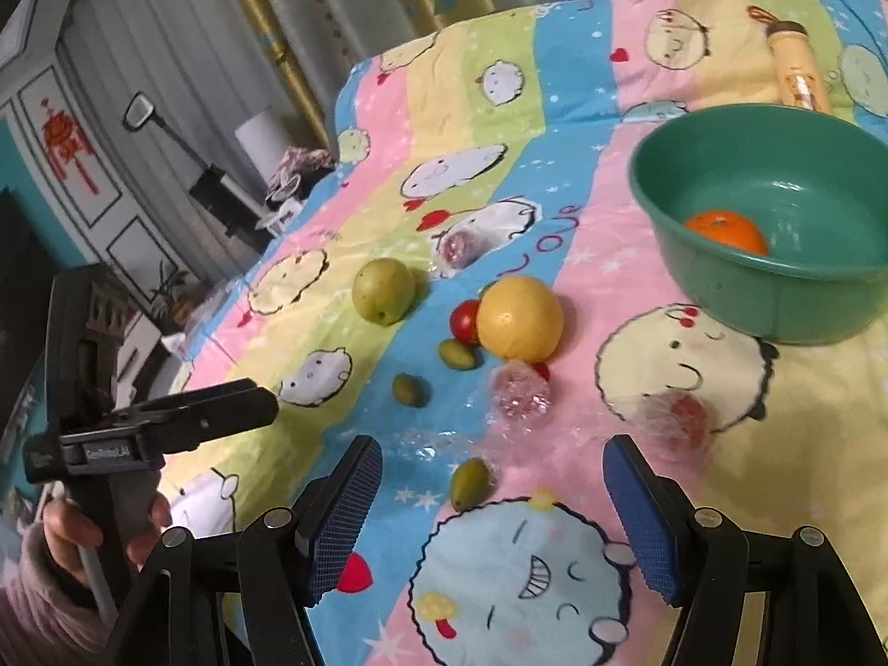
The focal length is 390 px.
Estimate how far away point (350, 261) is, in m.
0.442
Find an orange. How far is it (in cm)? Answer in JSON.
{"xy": [733, 230], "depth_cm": 18.6}
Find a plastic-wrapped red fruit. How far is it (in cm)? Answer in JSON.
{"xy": [684, 426], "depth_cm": 15.3}
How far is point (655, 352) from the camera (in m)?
0.214
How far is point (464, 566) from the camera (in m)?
0.166
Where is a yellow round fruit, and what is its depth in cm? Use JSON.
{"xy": [520, 318], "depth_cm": 22.0}
